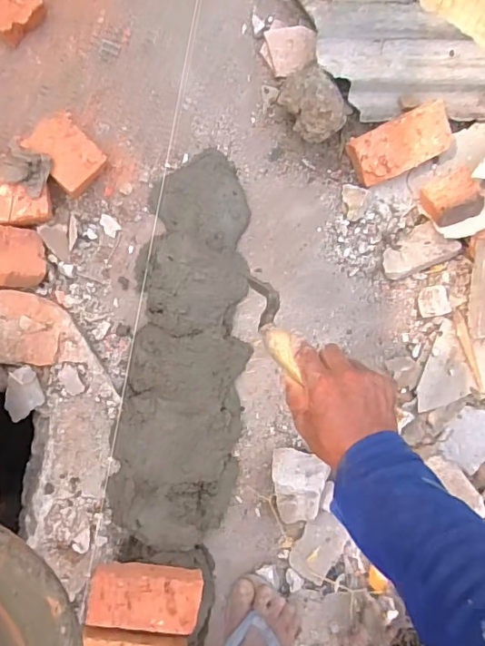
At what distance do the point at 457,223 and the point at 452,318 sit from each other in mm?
165

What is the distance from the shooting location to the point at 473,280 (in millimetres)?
907

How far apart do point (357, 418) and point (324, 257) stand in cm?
48.8

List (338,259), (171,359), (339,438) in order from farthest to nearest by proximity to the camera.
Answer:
(338,259) → (171,359) → (339,438)

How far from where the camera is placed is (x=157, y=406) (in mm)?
801

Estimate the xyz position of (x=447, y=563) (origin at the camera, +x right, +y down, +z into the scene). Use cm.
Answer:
(14.4, 16.9, 36.4)

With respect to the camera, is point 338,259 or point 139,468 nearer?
point 139,468

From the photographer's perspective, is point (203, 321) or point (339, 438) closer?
point (339, 438)

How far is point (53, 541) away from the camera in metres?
0.80

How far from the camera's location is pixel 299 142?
35.69 inches

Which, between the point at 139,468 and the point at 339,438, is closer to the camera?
the point at 339,438

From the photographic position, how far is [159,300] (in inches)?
32.47

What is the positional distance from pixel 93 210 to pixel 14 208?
0.12 m

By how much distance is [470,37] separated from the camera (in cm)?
88.0

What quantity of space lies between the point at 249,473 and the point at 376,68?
2.313ft

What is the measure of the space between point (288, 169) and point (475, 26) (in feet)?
1.36

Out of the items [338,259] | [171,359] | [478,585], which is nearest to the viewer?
[478,585]

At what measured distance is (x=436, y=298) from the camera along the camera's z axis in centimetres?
90.9

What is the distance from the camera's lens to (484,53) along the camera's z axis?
889 mm

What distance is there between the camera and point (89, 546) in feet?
2.67

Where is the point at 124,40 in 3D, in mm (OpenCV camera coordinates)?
(-195, -470, 861)

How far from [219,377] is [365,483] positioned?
417 millimetres

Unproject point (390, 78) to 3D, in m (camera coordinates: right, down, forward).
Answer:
(0.247, -0.410, 0.869)
